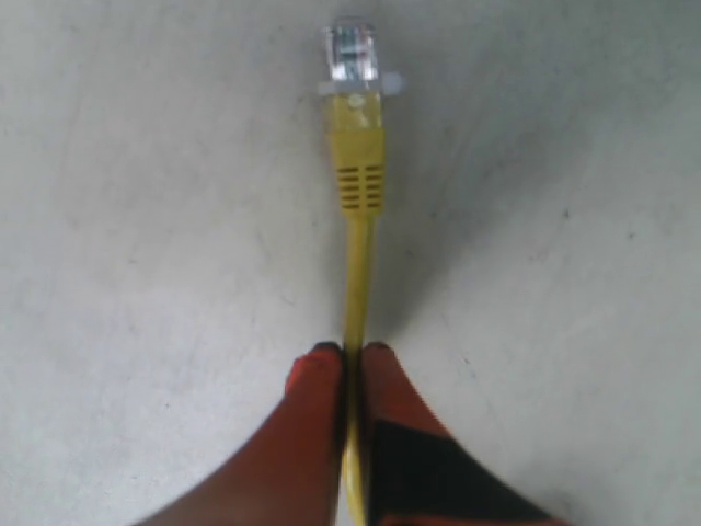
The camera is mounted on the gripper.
From the lens, the spot at (386, 387) is about 9 centimetres away.
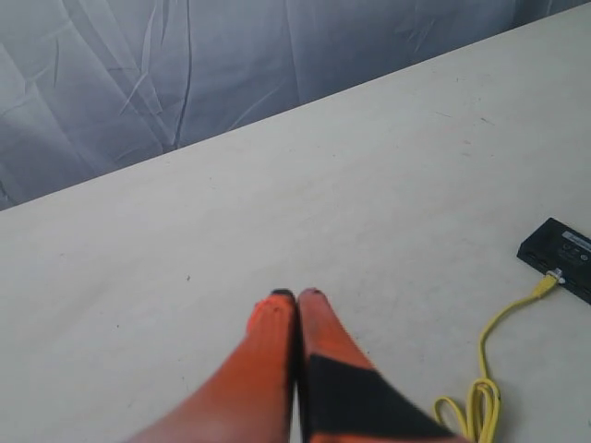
From the lens, the box @ (560, 257) is about 46 centimetres away.
